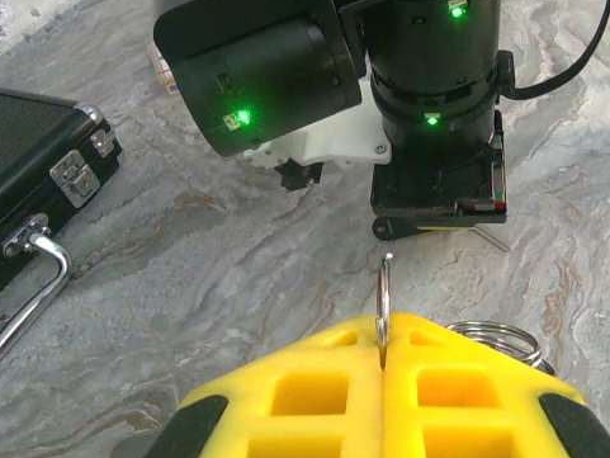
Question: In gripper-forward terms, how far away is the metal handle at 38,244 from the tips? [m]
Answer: 0.205 m

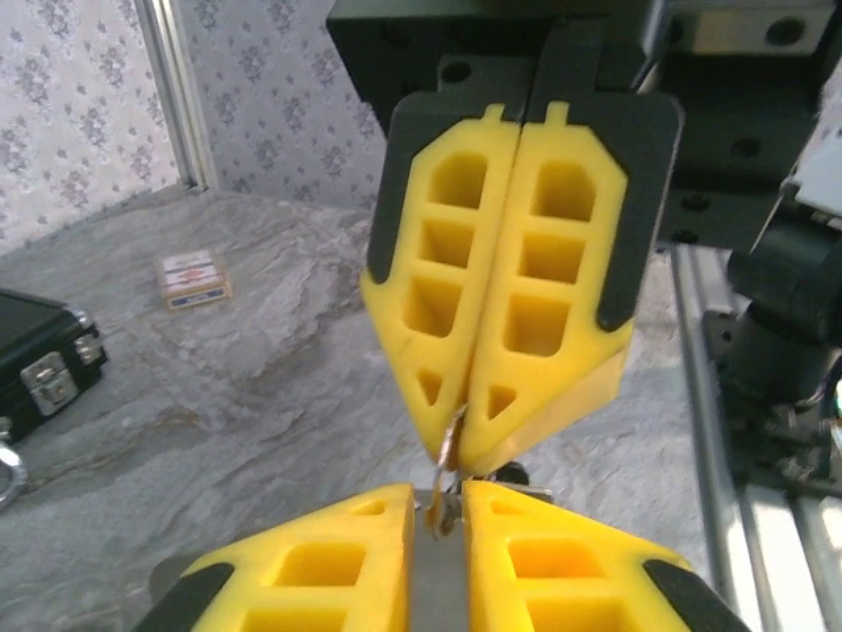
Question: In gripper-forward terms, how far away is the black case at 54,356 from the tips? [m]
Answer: 0.234 m

